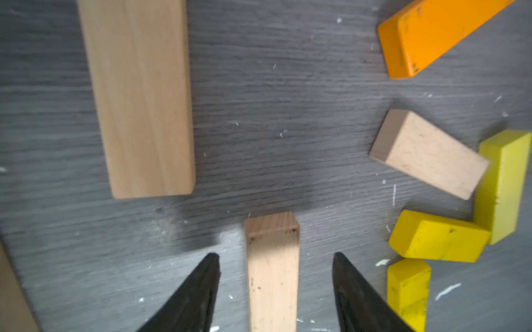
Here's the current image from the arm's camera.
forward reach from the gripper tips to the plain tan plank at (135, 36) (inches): 0.3
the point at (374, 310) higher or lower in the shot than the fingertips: lower
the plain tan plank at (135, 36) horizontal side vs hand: left
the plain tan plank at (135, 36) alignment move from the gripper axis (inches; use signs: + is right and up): -1.7, 3.7
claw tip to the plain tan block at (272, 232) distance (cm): 1.7
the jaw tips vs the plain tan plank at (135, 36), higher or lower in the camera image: lower
